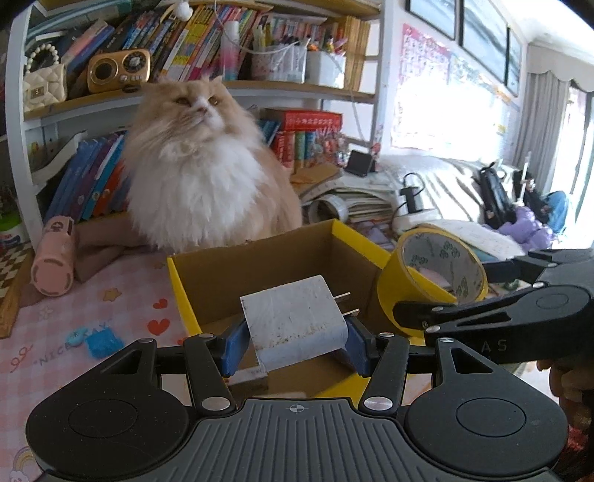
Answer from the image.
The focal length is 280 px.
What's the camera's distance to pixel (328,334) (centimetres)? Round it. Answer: 13cm
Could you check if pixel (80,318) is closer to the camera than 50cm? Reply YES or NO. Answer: YES
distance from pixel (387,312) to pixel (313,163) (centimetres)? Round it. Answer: 65cm
